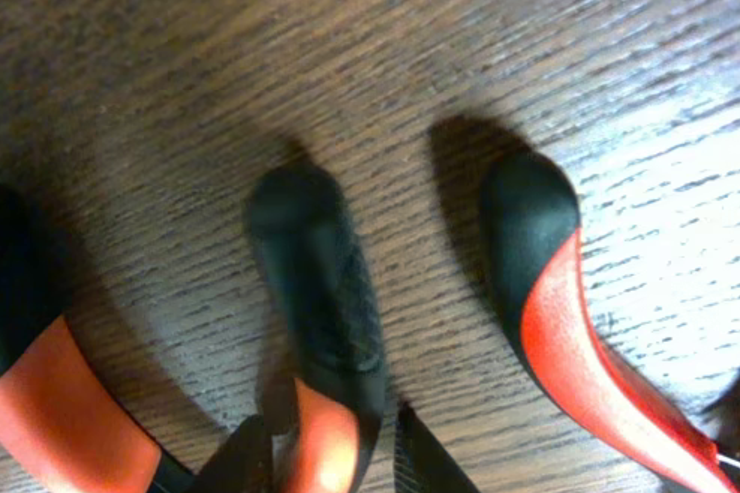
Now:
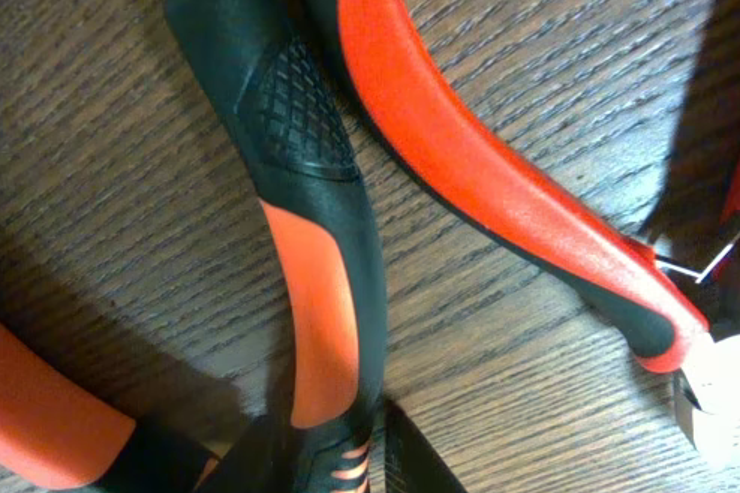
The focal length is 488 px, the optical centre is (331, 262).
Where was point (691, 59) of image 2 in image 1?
out of view
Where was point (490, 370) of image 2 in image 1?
[546, 487]
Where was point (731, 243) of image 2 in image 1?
out of view
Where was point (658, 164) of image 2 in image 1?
[730, 373]
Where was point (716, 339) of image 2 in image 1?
out of view
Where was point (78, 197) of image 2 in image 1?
[216, 339]
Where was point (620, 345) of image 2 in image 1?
[657, 480]
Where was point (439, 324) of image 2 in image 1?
[515, 455]
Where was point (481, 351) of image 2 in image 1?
[543, 474]
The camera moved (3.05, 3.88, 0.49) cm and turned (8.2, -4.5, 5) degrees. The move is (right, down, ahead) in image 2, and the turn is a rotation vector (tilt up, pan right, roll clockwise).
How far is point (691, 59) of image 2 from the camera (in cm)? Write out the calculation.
Same point in image 1: out of view, so can't triangulate
Depth ~ 6.4 cm
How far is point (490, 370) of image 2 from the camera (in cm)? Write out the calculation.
Same point in image 1: (546, 487)
Lens distortion: small
With the camera's turn undone = (546, 487) rotated by (-8.2, 4.5, -5) degrees = (638, 566)
Disparity in y = 566 - 370 = 196 px
Pixels from centre = 566 - 262 = 304 px
Depth = (focal length * move down - pixels from centre * move ahead) / disparity = (488 * 3.88 - 304 * 0.49) / 196 = (1893.44 - 148.96) / 196 = 1744.48 / 196 = 8.9 cm
